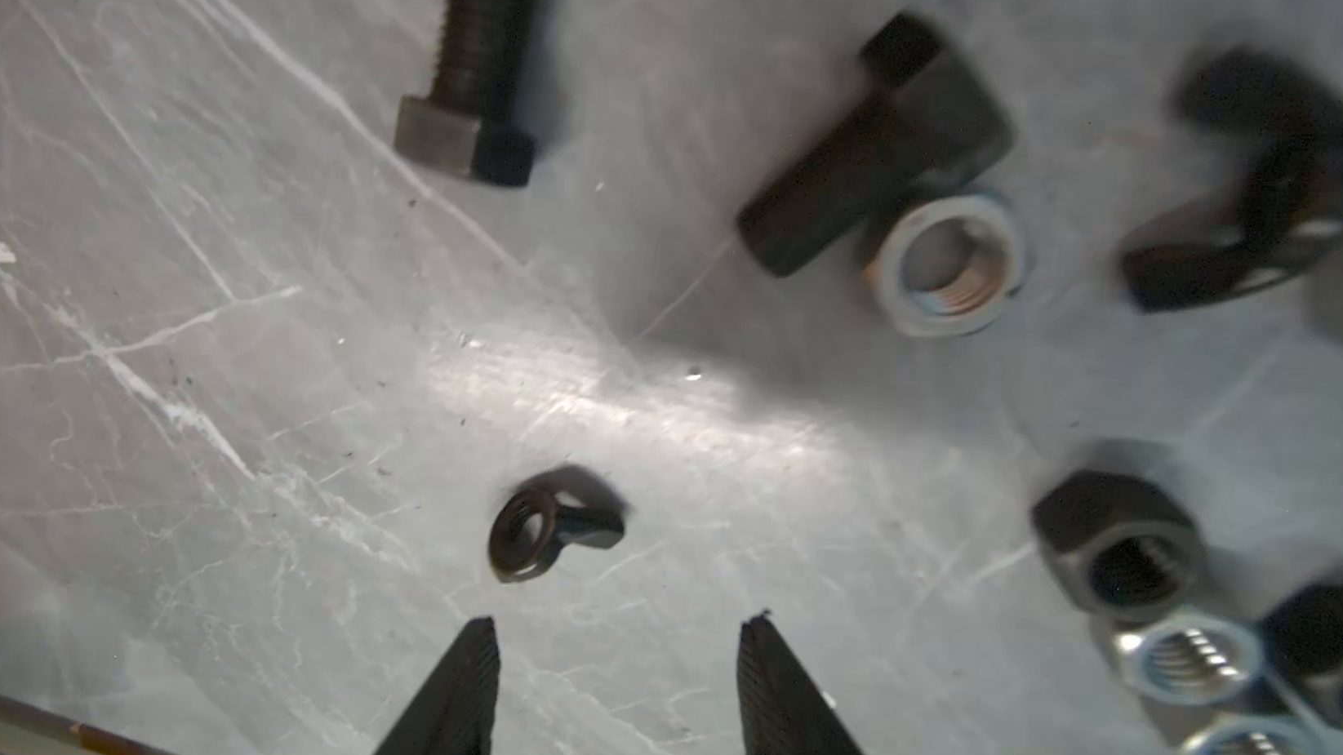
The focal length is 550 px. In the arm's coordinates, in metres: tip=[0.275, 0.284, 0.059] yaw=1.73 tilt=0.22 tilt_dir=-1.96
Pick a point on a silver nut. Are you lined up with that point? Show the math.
Silver nut: pixel (1247, 748)
Where the gripper would land: (658, 494)
Gap right in the picture ~ 0.131 m
Gap up in the picture ~ -0.037 m
Picture right, in the arm's axes = (cos(yaw), sin(yaw)) = (cos(1.73), sin(1.73)) = (-0.159, 0.987)
Picture up, in the arm's axes = (-sin(yaw), cos(yaw)) = (-0.987, -0.159)
Move = gap right * picture right + gap up * picture up = 0.131 * (-0.159, 0.987) + (-0.037) * (-0.987, -0.159) = (0.016, 0.135) m
Goal = tip + move = (0.275, 0.284) + (0.016, 0.135) = (0.291, 0.419) m
Distance to move = sqrt(0.016**2 + 0.135**2) = 0.136 m
Lined up (within 0.02 m)? 0.136 >= 0.02, so no
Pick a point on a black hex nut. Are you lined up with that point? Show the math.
Black hex nut: pixel (1117, 537)
Where the gripper would land: (658, 494)
Gap right in the picture ~ 0.089 m
Gap up in the picture ~ 0.013 m (measured parallel to the ground, though from here the point appears below the landing spot)
Picture right, in the arm's axes = (cos(yaw), sin(yaw)) = (cos(1.73), sin(1.73)) = (-0.159, 0.987)
Picture up, in the arm's axes = (-sin(yaw), cos(yaw)) = (-0.987, -0.159)
Move = gap right * picture right + gap up * picture up = 0.089 * (-0.159, 0.987) + 0.013 * (-0.987, -0.159) = (-0.027, 0.086) m
Goal = tip + move = (0.275, 0.284) + (-0.027, 0.086) = (0.248, 0.370) m
Distance to move = sqrt((-0.027)**2 + 0.086**2) = 0.090 m
Lined up (within 0.02 m)? 0.090 >= 0.02, so no
